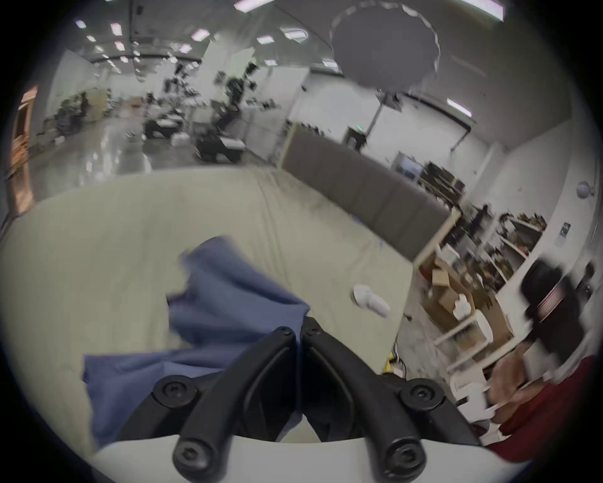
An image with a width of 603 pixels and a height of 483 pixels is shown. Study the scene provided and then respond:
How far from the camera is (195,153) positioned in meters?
2.229

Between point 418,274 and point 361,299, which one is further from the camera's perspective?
point 418,274

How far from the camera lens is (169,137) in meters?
2.482

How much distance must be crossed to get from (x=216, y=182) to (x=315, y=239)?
20.88 inches

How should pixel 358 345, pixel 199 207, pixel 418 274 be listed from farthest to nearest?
pixel 418 274
pixel 199 207
pixel 358 345

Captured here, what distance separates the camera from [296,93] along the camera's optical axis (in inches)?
81.09

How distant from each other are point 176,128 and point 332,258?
3911mm

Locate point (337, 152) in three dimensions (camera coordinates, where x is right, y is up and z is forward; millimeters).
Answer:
(216, 533, 968)

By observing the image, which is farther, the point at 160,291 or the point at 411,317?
the point at 411,317

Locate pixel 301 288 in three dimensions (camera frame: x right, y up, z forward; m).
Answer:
(0.001, -0.120, 0.456)

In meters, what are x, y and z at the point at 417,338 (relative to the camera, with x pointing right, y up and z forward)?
(0.957, -0.798, 1.131)

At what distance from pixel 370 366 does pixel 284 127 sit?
2957 millimetres

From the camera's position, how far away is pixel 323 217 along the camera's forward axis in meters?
0.850

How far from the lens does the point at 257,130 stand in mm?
2784

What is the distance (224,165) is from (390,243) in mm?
2315

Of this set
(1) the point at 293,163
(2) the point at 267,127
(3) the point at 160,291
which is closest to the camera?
(3) the point at 160,291

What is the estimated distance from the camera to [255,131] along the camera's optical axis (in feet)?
9.210

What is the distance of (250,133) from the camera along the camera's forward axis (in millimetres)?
2914

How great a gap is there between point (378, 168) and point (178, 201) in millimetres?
954

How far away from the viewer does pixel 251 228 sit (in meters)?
0.577

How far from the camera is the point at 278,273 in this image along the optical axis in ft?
1.525

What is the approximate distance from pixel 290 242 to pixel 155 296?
429 millimetres

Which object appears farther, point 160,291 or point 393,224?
point 393,224
